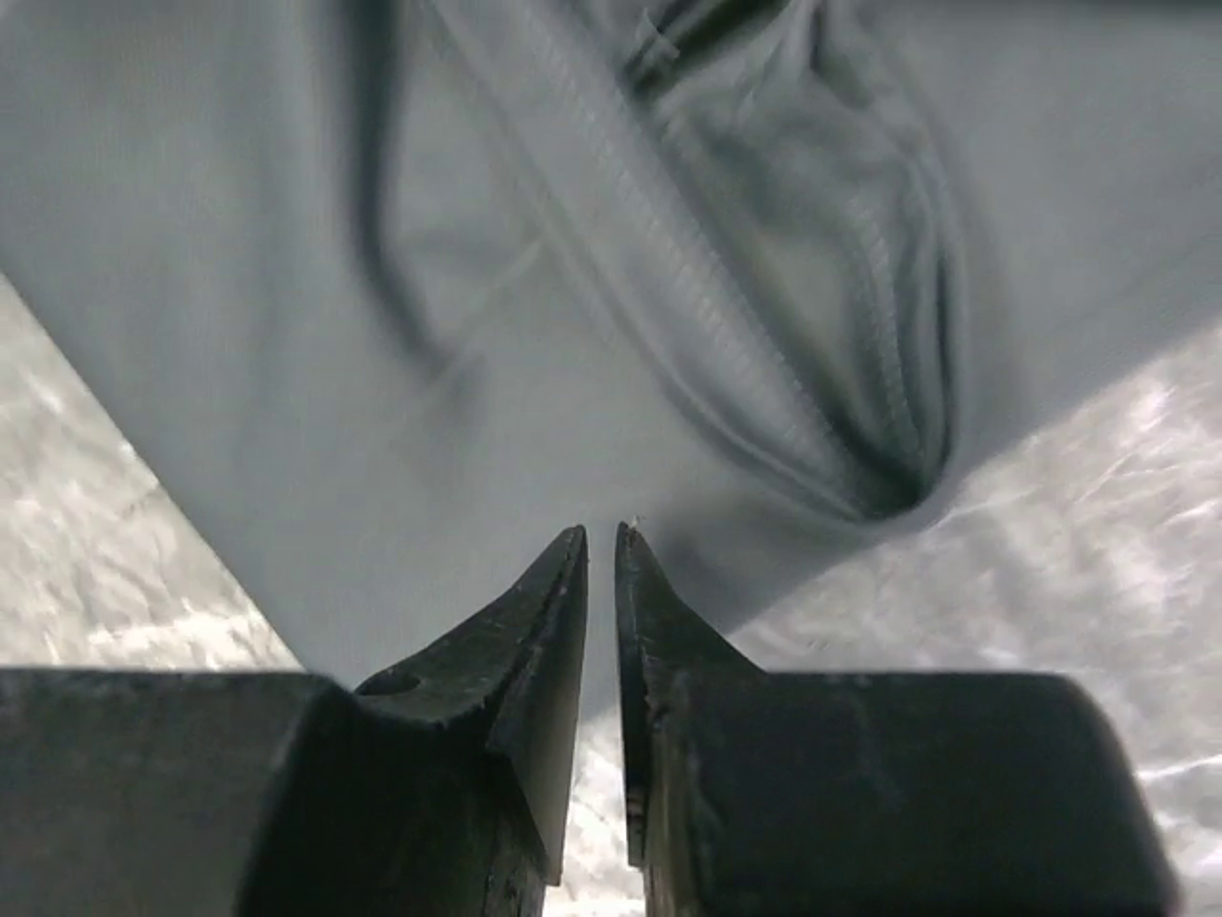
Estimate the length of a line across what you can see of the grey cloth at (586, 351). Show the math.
Real span: about 26.1 cm
Edge pixels: (63, 351), (1156, 351)
Span in the image = 1156 - 63 = 1093 px
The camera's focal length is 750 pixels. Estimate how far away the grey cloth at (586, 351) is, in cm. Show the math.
Distance = focal length * real span / span in the image = 750 * 26.1 / 1093 = 17.9 cm
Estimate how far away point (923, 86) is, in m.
0.152
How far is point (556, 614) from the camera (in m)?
0.112
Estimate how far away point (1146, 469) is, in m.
0.163
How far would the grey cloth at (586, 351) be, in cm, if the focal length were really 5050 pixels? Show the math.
Distance = focal length * real span / span in the image = 5050 * 26.1 / 1093 = 120.6 cm
